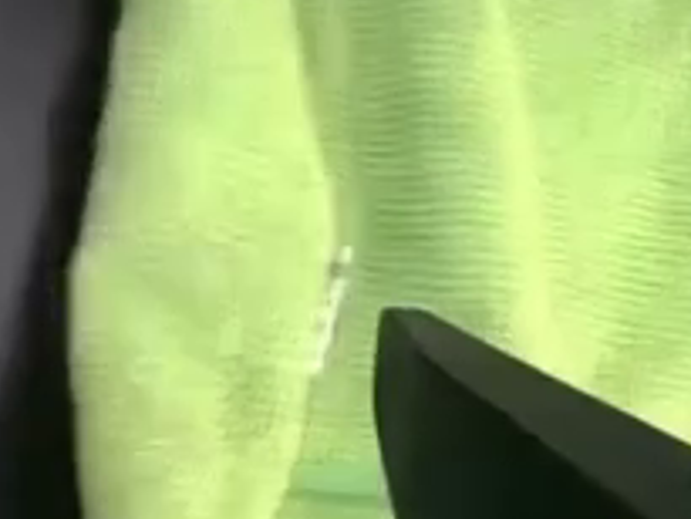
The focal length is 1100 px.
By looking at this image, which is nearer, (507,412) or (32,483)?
(507,412)

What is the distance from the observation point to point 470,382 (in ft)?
0.309

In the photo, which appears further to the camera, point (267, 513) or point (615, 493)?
point (267, 513)

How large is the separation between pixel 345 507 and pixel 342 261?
0.119 ft

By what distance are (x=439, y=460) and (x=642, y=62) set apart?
137 mm

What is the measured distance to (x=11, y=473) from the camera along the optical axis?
15.4cm

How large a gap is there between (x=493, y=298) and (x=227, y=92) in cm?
5.4

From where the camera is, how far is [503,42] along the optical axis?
0.196 m

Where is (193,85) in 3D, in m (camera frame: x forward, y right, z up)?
(0.158, -0.022, 0.025)

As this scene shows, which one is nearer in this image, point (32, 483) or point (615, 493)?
point (615, 493)

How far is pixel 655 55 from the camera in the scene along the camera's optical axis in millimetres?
218

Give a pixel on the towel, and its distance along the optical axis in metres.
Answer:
[594, 119], 0.209 metres

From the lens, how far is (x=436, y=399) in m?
0.098

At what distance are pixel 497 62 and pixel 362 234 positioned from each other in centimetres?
3.9

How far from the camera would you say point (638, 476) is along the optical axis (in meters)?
0.080

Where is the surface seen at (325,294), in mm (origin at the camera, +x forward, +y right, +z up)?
(168, -4, -5)

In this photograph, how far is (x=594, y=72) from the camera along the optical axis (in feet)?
0.691

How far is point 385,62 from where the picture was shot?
0.184 m
